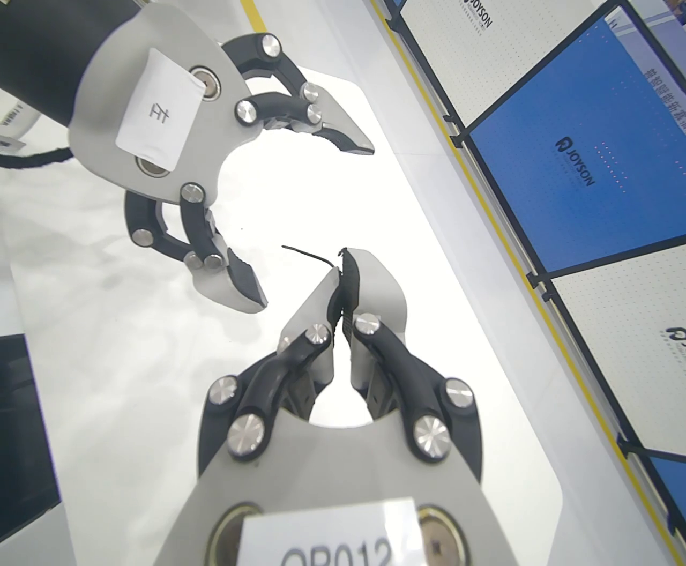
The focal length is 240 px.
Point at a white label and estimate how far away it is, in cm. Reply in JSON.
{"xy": [154, 121], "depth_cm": 9.4}
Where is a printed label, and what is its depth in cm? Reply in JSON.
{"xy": [332, 530], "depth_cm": 4.4}
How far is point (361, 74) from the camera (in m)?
1.764
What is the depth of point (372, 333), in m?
0.085
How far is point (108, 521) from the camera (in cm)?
17.9
